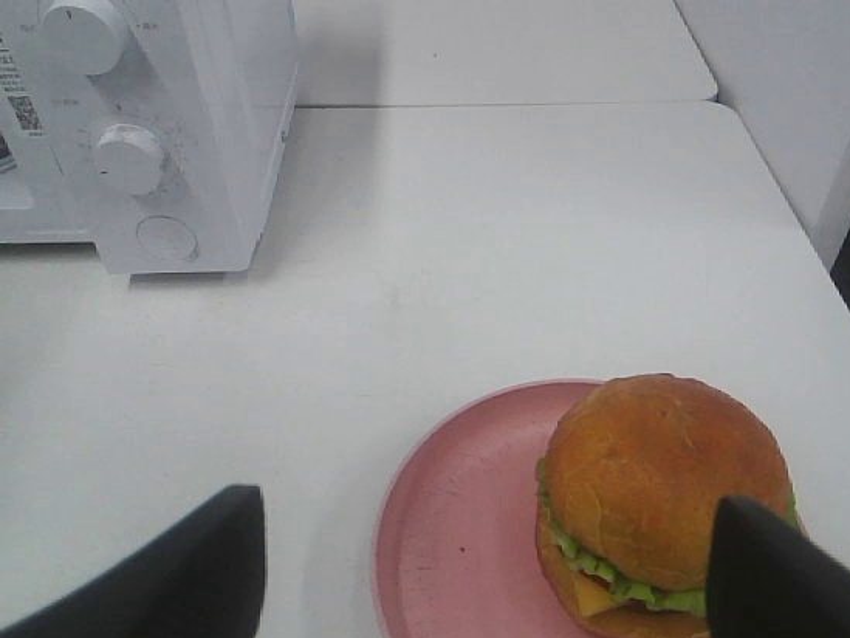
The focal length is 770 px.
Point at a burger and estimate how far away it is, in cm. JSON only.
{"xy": [664, 504], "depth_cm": 30.0}
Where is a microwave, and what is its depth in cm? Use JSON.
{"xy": [185, 140], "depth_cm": 44.0}
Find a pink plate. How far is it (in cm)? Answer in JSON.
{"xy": [465, 590], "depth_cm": 36.8}
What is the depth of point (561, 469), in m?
0.326
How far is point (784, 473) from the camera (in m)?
0.330
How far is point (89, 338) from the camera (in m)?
0.491
